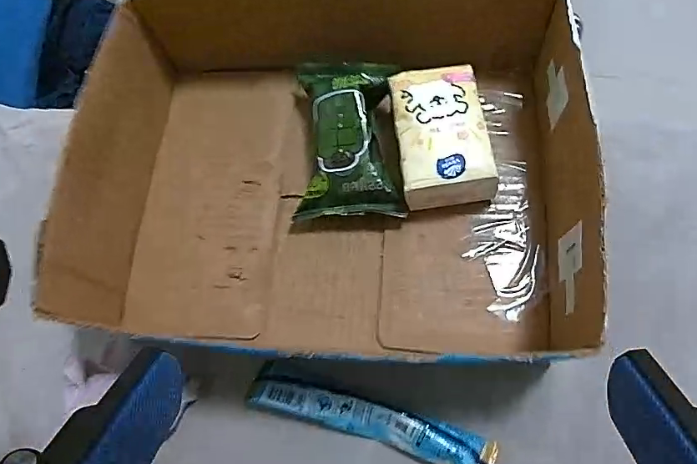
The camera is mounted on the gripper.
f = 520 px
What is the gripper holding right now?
The gripper isn't holding anything.
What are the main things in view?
A cardboard box, a green packet, a pale yellow pack and a long blue packet
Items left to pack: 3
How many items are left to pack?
3 items
How long is the pale tissue pack located at x=443, y=140, as best you can tell? In millimetres, please.
98
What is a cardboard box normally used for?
Storing or carrying things
